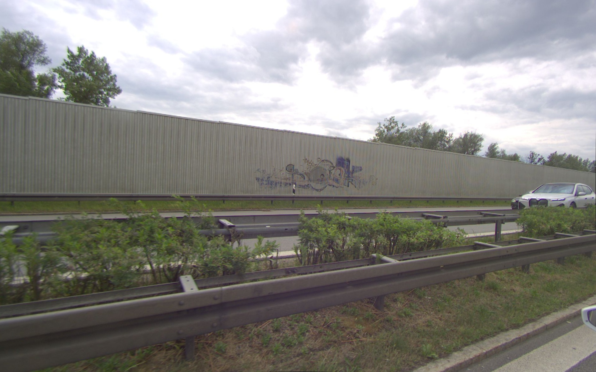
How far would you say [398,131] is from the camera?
7137 centimetres

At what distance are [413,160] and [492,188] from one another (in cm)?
1281

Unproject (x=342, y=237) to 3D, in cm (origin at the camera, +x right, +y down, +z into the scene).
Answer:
(50, 57, 363)

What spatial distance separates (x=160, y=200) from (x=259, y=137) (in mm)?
6592

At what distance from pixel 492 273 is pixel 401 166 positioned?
20647 mm

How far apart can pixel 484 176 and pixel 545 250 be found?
99.2 ft

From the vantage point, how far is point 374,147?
74.9 ft

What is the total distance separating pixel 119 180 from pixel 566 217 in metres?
16.6

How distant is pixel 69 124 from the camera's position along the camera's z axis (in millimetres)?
13451

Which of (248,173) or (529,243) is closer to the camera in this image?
(529,243)

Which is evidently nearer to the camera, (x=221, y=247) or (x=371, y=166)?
(x=221, y=247)

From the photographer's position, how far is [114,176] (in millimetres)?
14429

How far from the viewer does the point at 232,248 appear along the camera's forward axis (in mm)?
2621

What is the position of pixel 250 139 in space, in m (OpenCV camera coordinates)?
(-2.87, -2.76, 17.78)

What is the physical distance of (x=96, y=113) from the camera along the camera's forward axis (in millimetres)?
13940

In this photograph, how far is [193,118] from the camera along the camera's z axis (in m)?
16.1

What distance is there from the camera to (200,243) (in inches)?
113

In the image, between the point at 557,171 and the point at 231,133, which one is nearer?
the point at 231,133

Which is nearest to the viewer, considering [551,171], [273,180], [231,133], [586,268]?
[586,268]

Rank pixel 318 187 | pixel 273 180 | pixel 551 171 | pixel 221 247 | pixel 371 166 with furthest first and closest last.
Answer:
pixel 551 171 > pixel 371 166 > pixel 318 187 > pixel 273 180 > pixel 221 247

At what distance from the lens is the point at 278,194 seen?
16.7m

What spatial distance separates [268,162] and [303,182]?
2824 millimetres

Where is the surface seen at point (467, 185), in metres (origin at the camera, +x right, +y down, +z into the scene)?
(16.12, -0.24, 29.39)
